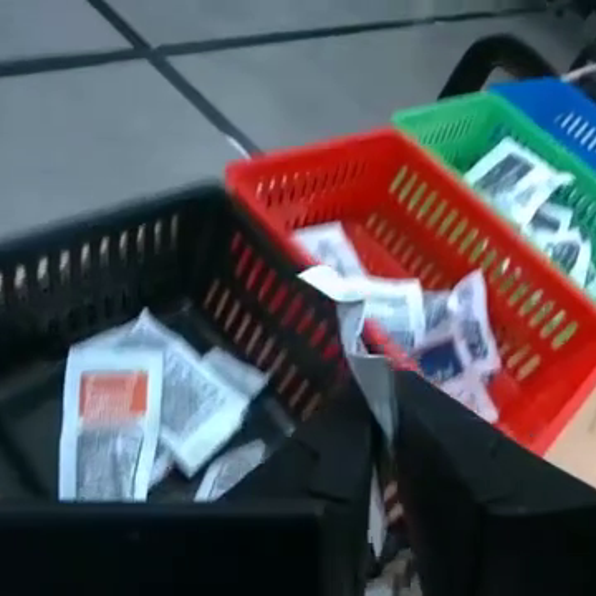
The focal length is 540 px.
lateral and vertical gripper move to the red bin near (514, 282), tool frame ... 7.5 cm right, then 2.3 cm down
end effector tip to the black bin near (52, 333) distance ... 13.2 cm
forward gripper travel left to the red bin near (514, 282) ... 14.8 cm
